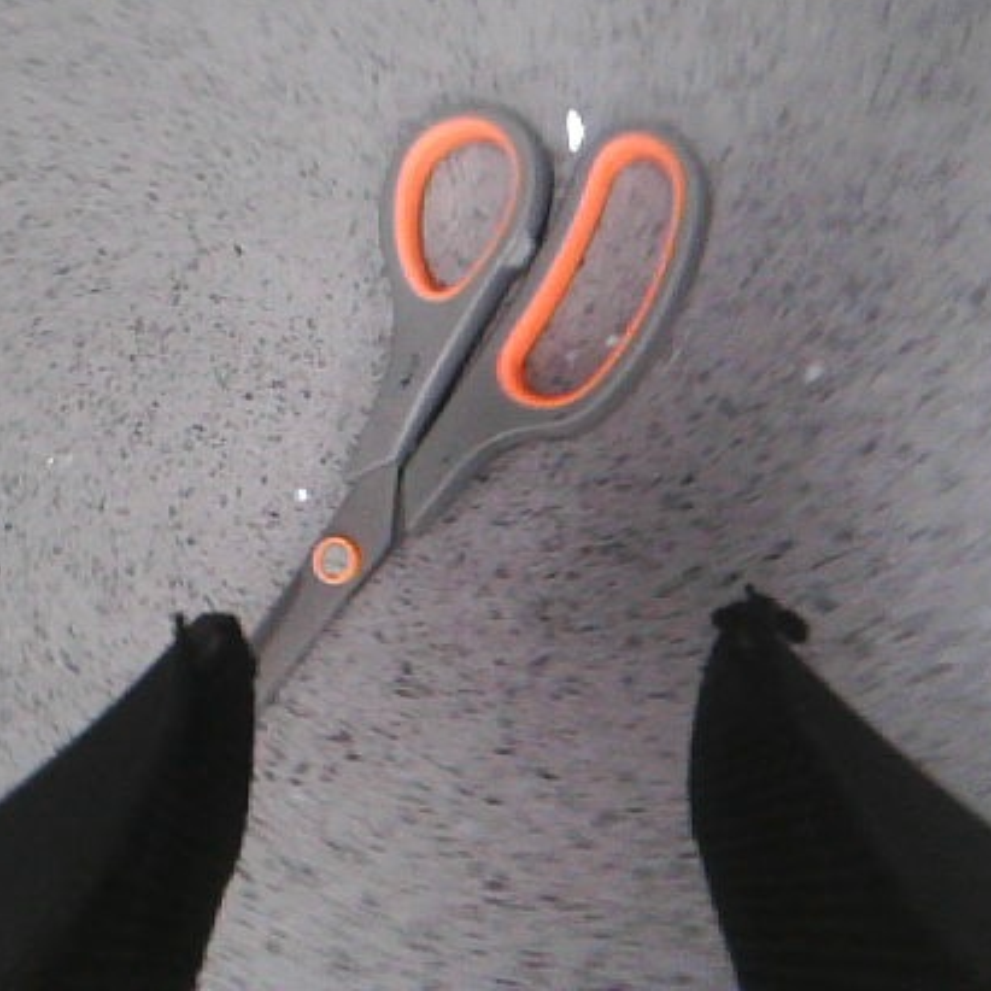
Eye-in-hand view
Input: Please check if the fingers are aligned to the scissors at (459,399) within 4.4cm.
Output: yes
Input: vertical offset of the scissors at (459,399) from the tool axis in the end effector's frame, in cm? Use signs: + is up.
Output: -3
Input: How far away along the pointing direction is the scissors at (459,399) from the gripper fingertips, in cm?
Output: 14
